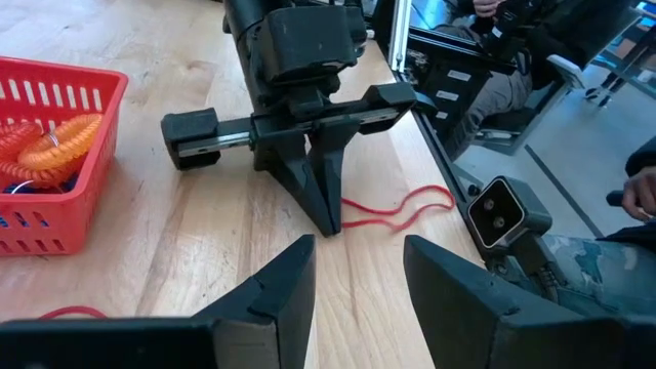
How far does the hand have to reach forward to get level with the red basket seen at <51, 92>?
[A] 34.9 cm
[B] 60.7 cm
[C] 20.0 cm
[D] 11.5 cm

D

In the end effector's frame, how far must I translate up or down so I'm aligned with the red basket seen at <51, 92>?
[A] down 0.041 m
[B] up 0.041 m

B

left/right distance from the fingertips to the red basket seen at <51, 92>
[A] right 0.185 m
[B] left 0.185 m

B

